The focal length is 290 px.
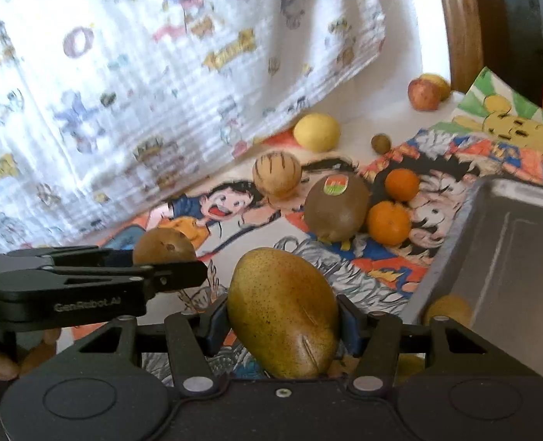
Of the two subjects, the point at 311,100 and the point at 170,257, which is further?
the point at 311,100

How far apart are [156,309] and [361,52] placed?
438mm

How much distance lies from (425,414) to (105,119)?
32.9cm

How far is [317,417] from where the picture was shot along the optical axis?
45mm

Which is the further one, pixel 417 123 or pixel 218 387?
pixel 417 123

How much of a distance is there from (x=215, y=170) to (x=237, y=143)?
4.3 centimetres

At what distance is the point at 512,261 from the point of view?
0.165 metres

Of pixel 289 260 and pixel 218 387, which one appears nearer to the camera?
pixel 218 387

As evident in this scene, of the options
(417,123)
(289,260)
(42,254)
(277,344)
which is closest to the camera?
(277,344)

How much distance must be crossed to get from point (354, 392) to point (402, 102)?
0.558 m

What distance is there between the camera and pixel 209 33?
0.873 feet

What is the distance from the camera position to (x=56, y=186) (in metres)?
0.253

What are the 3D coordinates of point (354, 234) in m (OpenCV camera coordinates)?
(0.066, 0.011, 0.224)

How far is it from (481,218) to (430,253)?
0.068 metres

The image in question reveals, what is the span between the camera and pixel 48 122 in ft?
0.735

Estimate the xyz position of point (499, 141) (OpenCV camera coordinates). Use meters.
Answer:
(0.301, -0.109, 0.287)

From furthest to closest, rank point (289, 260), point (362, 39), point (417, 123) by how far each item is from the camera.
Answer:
point (417, 123), point (362, 39), point (289, 260)

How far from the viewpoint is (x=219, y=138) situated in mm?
333

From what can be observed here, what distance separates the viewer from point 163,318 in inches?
8.41

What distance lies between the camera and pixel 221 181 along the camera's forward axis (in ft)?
1.215

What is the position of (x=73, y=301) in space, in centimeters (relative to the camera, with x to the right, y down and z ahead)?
(-8.8, 3.5, 10.2)

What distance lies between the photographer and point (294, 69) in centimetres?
35.1

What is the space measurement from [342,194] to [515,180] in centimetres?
19.6
